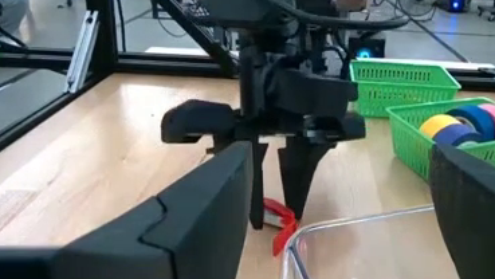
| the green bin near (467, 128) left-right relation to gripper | right |
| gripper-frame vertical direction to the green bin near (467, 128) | down |
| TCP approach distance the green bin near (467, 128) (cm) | 32.1 |
